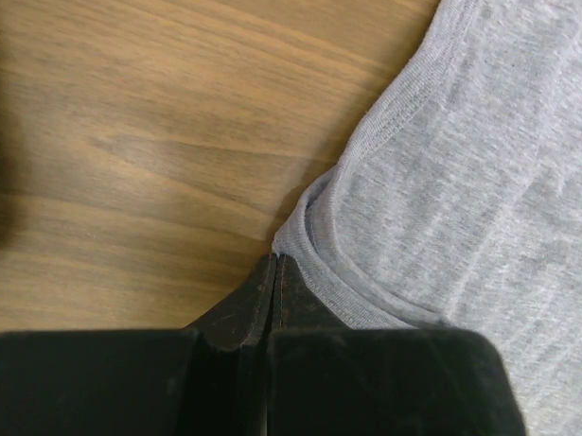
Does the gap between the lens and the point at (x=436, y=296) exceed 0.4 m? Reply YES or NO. NO.
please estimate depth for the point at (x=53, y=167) 0.127 m.
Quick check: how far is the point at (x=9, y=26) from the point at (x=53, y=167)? 0.045 m.
